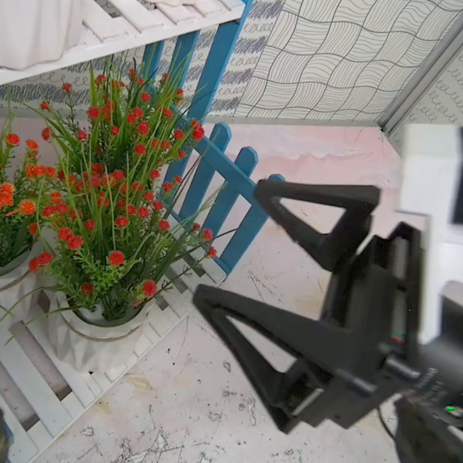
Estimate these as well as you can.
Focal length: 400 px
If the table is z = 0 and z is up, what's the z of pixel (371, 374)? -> It's 10.1 in up.
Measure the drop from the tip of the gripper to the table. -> I'd estimate 12.0 in.
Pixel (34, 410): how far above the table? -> Its height is 0.7 in.
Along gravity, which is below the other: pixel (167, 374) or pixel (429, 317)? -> Pixel (167, 374) is lower.
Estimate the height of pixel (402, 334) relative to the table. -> Its height is 10.5 in.
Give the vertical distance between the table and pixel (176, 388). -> Its height is 0.0 in.
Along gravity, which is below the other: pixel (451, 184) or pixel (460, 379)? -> Pixel (460, 379) is lower.
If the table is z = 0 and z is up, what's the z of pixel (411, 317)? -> It's 10.6 in up.
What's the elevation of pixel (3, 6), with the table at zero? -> Its height is 12.1 in.
